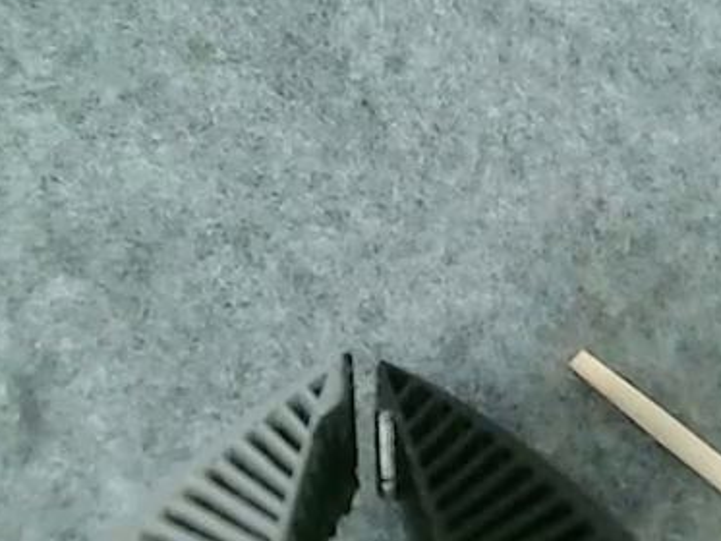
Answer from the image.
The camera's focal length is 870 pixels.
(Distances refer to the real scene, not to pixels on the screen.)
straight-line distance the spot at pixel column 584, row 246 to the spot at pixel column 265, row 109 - 2.7 in
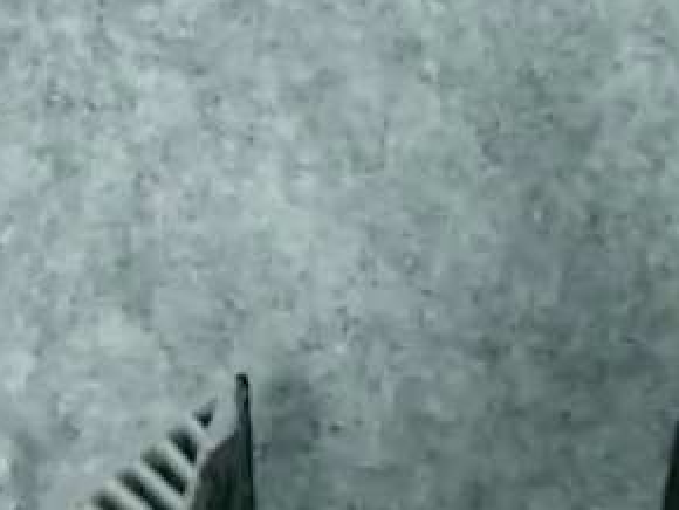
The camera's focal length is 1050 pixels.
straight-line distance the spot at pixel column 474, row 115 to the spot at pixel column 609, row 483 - 2.2 in
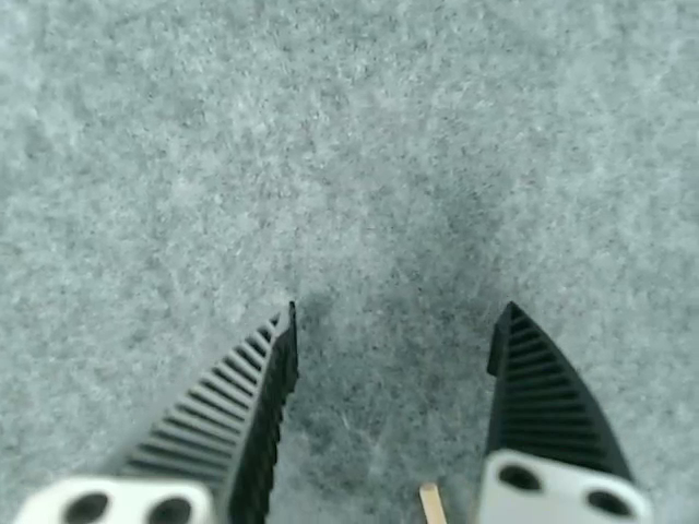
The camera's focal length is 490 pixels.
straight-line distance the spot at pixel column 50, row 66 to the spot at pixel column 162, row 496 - 4.0 in
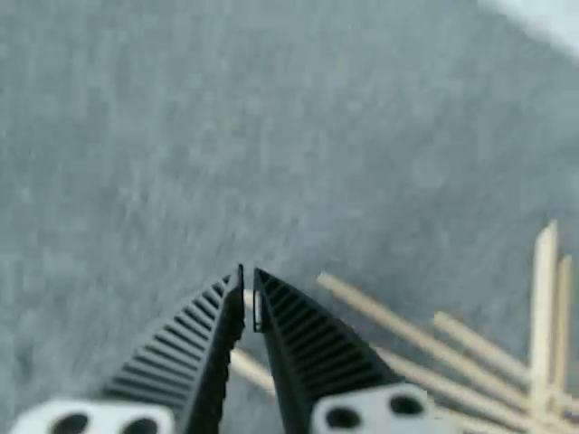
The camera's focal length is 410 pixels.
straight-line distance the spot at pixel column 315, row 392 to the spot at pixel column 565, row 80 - 13.1 in
